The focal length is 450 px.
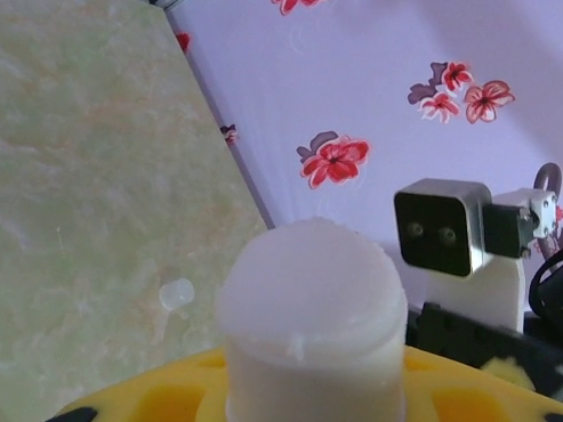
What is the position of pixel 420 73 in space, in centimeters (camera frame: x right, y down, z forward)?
(20.6, -20.3, 64.2)

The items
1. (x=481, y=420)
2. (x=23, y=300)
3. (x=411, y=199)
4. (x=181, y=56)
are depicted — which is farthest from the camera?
(x=181, y=56)

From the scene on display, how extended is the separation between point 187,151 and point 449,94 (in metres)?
0.38

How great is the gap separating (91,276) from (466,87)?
54.0 centimetres

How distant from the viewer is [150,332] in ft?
1.42

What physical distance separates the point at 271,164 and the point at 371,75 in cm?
21.7

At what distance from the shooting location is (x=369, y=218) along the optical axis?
0.71 m

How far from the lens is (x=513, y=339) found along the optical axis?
183mm

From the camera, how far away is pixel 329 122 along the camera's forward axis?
0.70 metres

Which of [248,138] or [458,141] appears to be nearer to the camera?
[458,141]

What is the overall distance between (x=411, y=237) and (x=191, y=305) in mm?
333

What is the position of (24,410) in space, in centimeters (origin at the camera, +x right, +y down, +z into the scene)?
(-17.1, 13.3, 31.4)

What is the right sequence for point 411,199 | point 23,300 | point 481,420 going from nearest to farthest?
point 481,420
point 411,199
point 23,300

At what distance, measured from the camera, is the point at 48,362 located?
1.118 ft

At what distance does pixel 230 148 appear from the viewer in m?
0.77

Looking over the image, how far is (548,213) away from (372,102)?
49.9 centimetres

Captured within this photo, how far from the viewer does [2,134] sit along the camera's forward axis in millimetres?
382

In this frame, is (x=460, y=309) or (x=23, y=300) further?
(x=23, y=300)

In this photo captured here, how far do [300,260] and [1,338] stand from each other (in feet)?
1.11

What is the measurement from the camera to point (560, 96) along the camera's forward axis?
0.59 meters

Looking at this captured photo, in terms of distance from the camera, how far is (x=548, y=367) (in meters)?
0.17

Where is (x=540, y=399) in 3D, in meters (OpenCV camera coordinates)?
(0.039, 0.029, 0.066)

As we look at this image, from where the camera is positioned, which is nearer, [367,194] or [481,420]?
[481,420]
